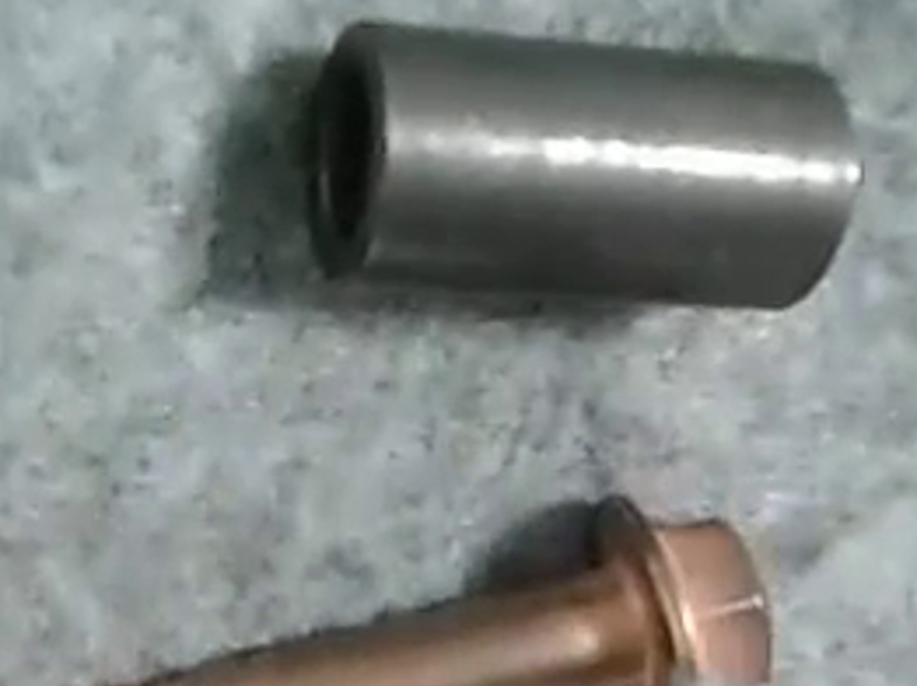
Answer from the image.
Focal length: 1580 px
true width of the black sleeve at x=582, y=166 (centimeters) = 1.6
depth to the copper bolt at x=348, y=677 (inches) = 4.7
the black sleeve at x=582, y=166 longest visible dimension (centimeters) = 3.6
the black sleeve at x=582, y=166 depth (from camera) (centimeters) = 9.8
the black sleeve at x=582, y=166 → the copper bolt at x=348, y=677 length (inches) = 1.7
